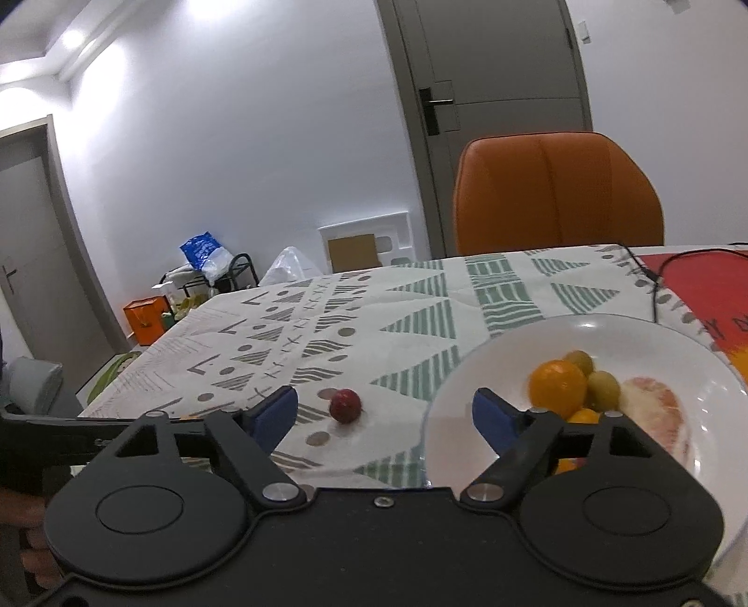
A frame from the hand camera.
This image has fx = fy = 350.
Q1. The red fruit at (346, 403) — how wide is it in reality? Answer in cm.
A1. Probably around 2.4 cm.

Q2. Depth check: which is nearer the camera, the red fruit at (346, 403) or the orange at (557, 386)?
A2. Looks like the orange.

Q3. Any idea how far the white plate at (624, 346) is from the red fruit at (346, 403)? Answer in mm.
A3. Roughly 210 mm in a straight line.

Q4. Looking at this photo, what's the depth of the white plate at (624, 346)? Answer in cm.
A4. Close to 21.0 cm.

